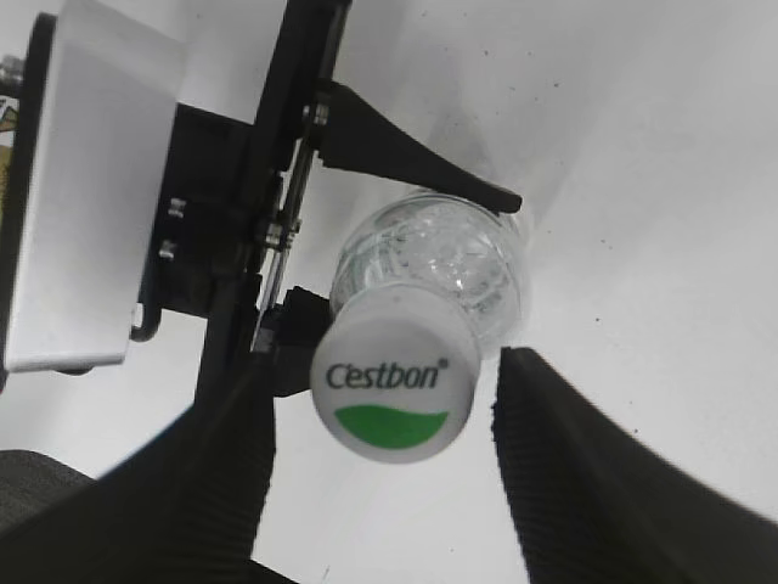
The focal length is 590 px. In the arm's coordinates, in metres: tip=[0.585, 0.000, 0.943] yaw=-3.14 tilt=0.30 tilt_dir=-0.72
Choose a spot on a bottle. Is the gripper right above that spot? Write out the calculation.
Bottle: at (428, 298)
Where the gripper would land: (386, 394)
Offset right in the picture ≈ 0.009 m
Offset up in the picture ≈ 0.022 m
Picture right, in the arm's axes = (cos(yaw), sin(yaw)) = (cos(-3.14), sin(-3.14)) = (-1.000, -0.002)
Picture up, in the arm's axes = (-sin(yaw), cos(yaw)) = (0.002, -1.000)
Move = offset right × picture right + offset up × picture up = 0.009 × (-1.000, -0.002) + 0.022 × (0.002, -1.000) = (-0.009, -0.022) m
Goal = tip + move = (0.585, 0.000) + (-0.009, -0.022) = (0.576, -0.022) m
Length of the move = √((-0.009)² + (-0.022)²) = 0.024 m
Lined up (within 0.02 m)? 0.024 ≥ 0.02, so no
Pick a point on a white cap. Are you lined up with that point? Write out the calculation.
White cap: at (395, 370)
Where the gripper would land: (386, 394)
Offset right in the picture ≈ 0.005 m
Offset up in the picture ≈ 0.011 m
Picture right, in the arm's axes = (cos(yaw), sin(yaw)) = (cos(-3.14), sin(-3.14)) = (-1.000, -0.002)
Picture up, in the arm's axes = (-sin(yaw), cos(yaw)) = (0.002, -1.000)
Move = offset right × picture right + offset up × picture up = 0.005 × (-1.000, -0.002) + 0.011 × (0.002, -1.000) = (-0.005, -0.011) m
Goal = tip + move = (0.585, 0.000) + (-0.005, -0.011) = (0.580, -0.011) m
Length of the move = √((-0.005)² + (-0.011)²) = 0.012 m
Lined up (within 0.02 m)? 0.012 < 0.02, so yes
